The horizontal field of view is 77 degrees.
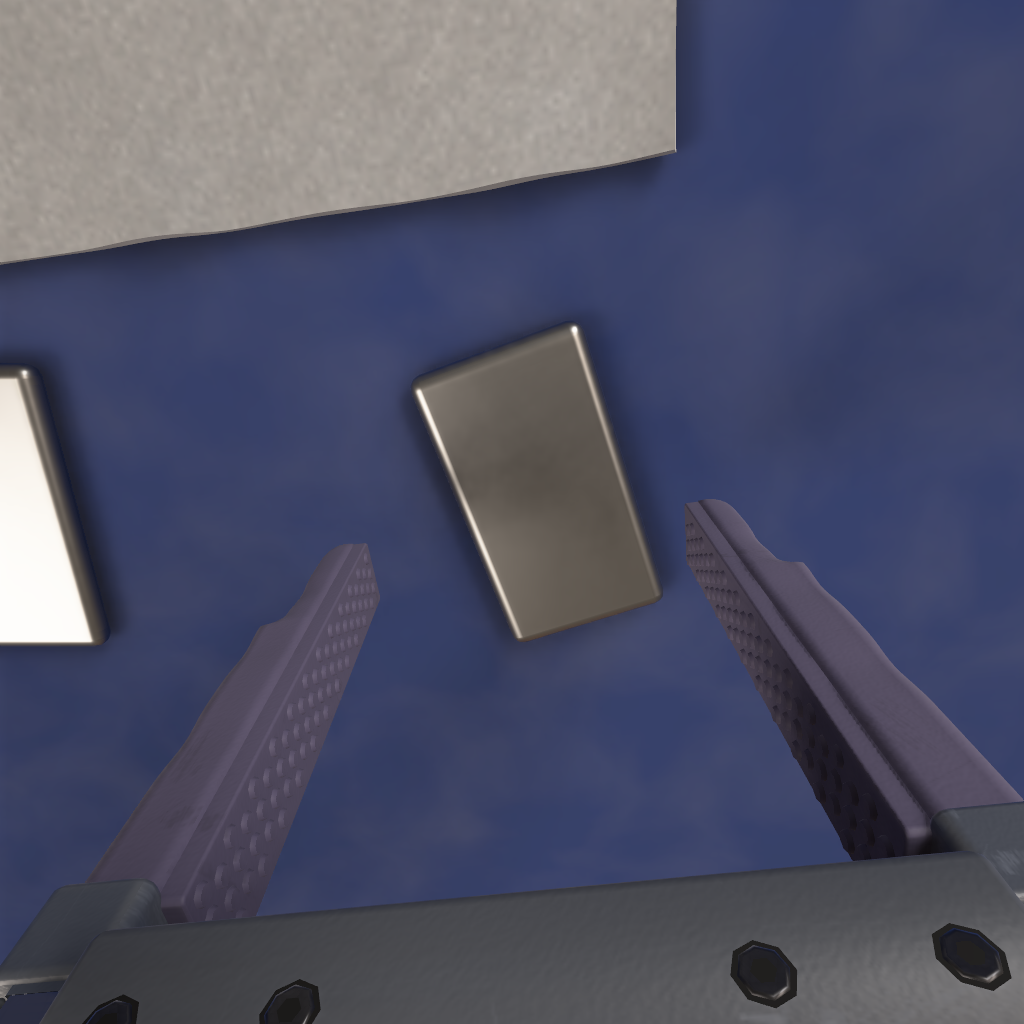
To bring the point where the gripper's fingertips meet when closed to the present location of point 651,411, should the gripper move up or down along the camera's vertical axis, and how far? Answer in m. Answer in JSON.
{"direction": "up", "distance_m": 0.039}

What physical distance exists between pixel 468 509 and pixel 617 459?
4.5cm

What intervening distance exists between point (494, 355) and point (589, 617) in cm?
8.5

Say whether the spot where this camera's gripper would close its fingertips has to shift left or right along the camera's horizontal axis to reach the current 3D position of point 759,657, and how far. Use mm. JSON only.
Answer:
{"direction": "right", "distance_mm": 40}

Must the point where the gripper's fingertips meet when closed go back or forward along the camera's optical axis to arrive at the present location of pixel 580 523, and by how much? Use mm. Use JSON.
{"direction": "forward", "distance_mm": 21}

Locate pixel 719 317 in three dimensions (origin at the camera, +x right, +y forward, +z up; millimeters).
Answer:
(56, 175, 53)

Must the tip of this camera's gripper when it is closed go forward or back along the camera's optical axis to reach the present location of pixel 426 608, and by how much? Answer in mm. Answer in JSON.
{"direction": "forward", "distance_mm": 41}

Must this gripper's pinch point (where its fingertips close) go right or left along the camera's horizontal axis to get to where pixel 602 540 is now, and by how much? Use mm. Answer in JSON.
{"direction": "right", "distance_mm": 23}

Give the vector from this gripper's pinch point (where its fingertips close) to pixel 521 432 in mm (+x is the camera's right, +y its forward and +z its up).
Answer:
(-1, 11, 32)

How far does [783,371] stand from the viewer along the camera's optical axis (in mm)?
180

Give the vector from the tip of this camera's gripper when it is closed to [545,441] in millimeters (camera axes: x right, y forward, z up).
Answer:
(5, 12, 30)

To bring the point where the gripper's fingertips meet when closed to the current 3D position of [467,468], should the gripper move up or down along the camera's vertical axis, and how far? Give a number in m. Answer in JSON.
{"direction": "up", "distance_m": 0.023}

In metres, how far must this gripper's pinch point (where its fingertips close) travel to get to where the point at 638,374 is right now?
0.06

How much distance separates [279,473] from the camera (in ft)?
0.63

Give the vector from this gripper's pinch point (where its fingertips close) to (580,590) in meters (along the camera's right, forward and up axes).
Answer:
(0.017, 0.029, -0.014)

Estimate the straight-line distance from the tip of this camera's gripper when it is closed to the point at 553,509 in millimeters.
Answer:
24

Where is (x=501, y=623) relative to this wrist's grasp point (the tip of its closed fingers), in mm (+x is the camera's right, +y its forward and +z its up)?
(-7, 43, -26)

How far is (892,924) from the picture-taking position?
0.05 m

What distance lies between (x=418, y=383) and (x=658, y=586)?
0.09 meters

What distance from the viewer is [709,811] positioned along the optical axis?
240 mm
